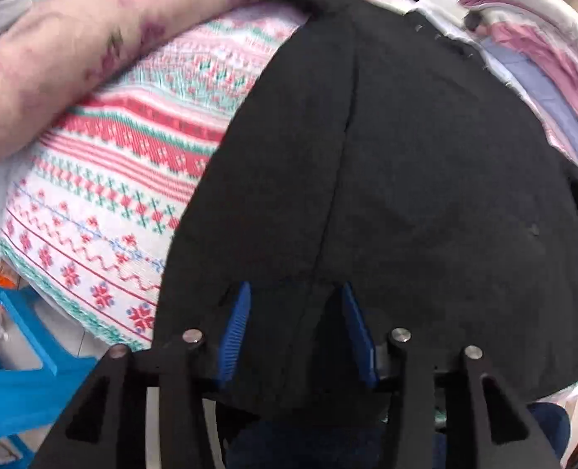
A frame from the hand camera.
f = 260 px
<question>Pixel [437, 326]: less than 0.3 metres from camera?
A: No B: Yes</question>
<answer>B</answer>
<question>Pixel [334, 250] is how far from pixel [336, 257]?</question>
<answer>0.004 metres</answer>
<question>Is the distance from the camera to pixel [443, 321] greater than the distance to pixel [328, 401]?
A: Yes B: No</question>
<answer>A</answer>
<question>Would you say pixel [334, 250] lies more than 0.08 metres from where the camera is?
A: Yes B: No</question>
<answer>A</answer>
